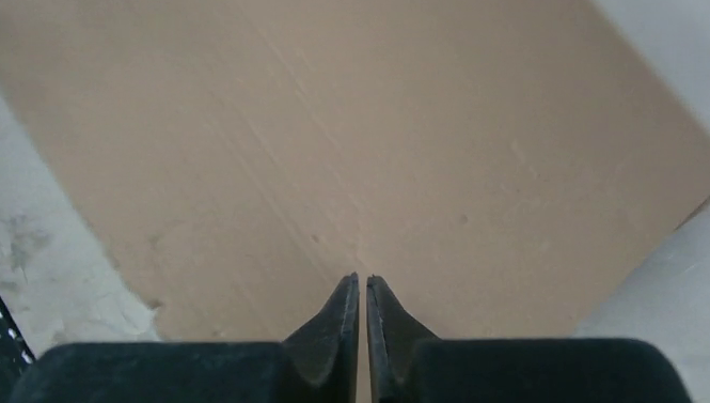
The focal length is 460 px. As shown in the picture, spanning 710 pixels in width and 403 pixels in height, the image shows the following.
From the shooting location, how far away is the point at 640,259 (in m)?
0.189

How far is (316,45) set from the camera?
0.196 metres

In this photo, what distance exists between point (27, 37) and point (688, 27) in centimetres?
34.1

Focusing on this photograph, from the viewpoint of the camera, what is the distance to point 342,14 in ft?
0.657

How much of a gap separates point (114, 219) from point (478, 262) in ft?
0.457

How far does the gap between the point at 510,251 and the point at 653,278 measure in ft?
0.463

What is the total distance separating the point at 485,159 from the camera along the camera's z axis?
19.1 cm

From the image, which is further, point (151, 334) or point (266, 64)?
point (151, 334)

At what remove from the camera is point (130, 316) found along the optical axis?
12.75 inches

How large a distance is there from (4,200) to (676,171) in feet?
1.390

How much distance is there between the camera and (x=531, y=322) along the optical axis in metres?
0.178

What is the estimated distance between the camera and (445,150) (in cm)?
19.1

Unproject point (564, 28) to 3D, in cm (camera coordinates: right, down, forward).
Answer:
(9.7, -8.0, 20.8)

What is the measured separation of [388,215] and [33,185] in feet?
0.958

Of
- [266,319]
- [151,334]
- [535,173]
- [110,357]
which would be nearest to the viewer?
[110,357]

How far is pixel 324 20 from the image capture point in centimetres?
19.9

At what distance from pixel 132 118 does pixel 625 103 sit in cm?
21.0

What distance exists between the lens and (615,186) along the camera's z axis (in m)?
0.193

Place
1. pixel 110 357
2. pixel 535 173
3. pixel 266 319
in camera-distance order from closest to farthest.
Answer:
pixel 110 357, pixel 266 319, pixel 535 173

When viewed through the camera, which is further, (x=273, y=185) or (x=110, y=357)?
(x=273, y=185)

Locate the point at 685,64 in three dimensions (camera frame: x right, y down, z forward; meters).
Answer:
(0.196, -0.081, 0.264)

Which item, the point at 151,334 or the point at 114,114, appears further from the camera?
the point at 151,334

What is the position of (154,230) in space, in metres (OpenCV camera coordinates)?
(-0.075, 0.011, 0.175)
